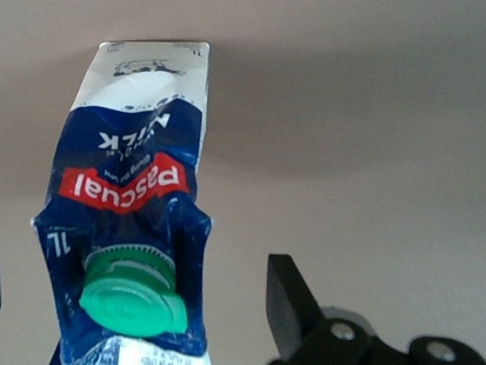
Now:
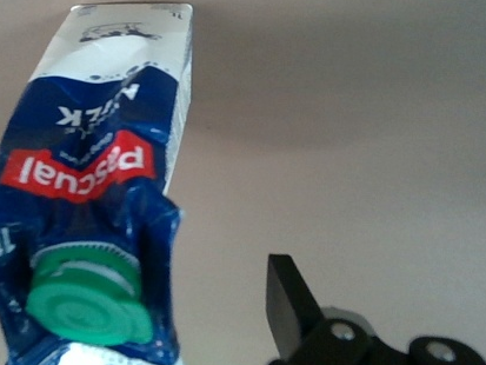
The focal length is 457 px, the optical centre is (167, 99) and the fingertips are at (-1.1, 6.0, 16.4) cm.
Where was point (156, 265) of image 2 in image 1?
[190, 266]
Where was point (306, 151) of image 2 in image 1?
[313, 178]
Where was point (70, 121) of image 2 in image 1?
[109, 145]
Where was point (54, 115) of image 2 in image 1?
[96, 140]
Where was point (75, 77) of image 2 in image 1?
[112, 107]
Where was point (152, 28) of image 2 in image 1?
[177, 65]
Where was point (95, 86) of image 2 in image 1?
[130, 115]
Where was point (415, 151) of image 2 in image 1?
[416, 179]
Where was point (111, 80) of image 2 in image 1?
[143, 110]
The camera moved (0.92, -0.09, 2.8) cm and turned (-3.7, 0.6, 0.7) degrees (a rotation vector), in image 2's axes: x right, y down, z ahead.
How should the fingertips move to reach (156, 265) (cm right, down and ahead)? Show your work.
Match in image 1: (190, 266)
Lens distortion: small
Corrected for the turn = (190, 266) rotated by (3.7, -0.6, -0.7) degrees = (187, 233)
Parallax in y = 233 − 265 = -32 px
Pixels from centre = 233 − 99 = 134 px
Depth = (focal length × move down − pixels from centre × move ahead) / parallax = (457 × (-0.09) − 134 × 2.8) / (-32) = (-41.13 − 375.2) / (-32) = -416.33 / (-32) = 13.0 cm
Right of the camera = (x − centre x) × depth / focal length = (156 − 167) × 13.0 / 457 = -0.3 cm
Down from the camera = (y − centre y) × depth / focal length = (265 − 99) × 13.0 / 457 = 4.7 cm
Offset = (right, down, depth) − fingertips = (-0.3, 4.7, 13.0) − (-1.1, 6.0, 16.4) = (0.8, -1.3, -3.4) cm
Would the fingertips close on that exact spot? maybe
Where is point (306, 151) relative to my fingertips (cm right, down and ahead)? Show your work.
Match in image 1: (313, 178)
Lens distortion: small
Corrected for the turn = (313, 178) rotated by (3.7, -0.6, -0.7) degrees = (307, 146)
Parallax in y = 146 − 151 = -5 px, too small to triangulate
Estimated depth ≈ 32.7 cm
Right of the camera = (x − centre x) × depth / focal length = (306 − 167) × 32.7 / 457 = 9.9 cm
Down from the camera = (y − centre y) × depth / focal length = (151 − 99) × 32.7 / 457 = 3.7 cm
Offset = (right, down, depth) − fingertips = (9.9, 3.7, 32.7) − (-1.1, 6.0, 16.4) = (11.0, -2.3, 16.3) cm
Would the fingertips close on that exact spot? no
